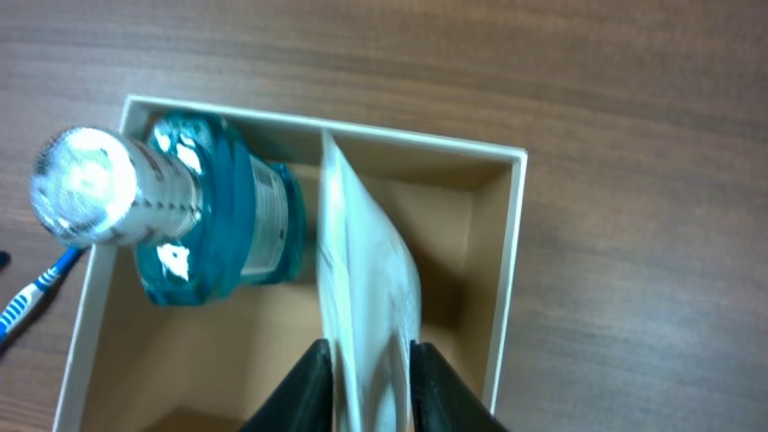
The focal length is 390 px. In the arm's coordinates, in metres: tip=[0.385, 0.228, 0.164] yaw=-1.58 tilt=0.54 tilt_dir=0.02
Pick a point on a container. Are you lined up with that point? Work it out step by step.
Container: at (183, 366)
Spot straight below the gripper: (384, 293)
Gap right in the picture: about -0.139 m
Gap up in the picture: about -0.052 m
Picture right, in the arm's axes = (cos(yaw), sin(yaw)) = (cos(-1.58), sin(-1.58)) = (-0.009, -1.000)
Picture up, in the arm's axes = (-sin(yaw), cos(yaw)) = (1.000, -0.009)
Move = gap right * picture right + gap up * picture up = -0.139 * (-0.009, -1.000) + (-0.052) * (1.000, -0.009) = (-0.051, 0.139) m
New position = tip + move = (0.385, 0.228) + (-0.051, 0.139) = (0.334, 0.367) m
Distance to move = sqrt((-0.051)^2 + 0.139^2) = 0.148 m
Lined up (within 0.02 m)? 0.148 >= 0.02, so no
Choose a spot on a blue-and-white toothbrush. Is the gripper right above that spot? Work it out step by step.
Blue-and-white toothbrush: at (25, 300)
Spot straight below the gripper: (384, 293)
Gap right in the picture: about -0.246 m
Gap up in the picture: about -0.007 m
Picture right, in the arm's axes = (cos(yaw), sin(yaw)) = (cos(-1.58), sin(-1.58)) = (-0.009, -1.000)
Picture up, in the arm's axes = (-sin(yaw), cos(yaw)) = (1.000, -0.009)
Move = gap right * picture right + gap up * picture up = -0.246 * (-0.009, -1.000) + (-0.007) * (1.000, -0.009) = (-0.005, 0.246) m
New position = tip + move = (0.385, 0.228) + (-0.005, 0.246) = (0.380, 0.474) m
Distance to move = sqrt((-0.005)^2 + 0.246^2) = 0.246 m
Lined up (within 0.02 m)? 0.246 >= 0.02, so no
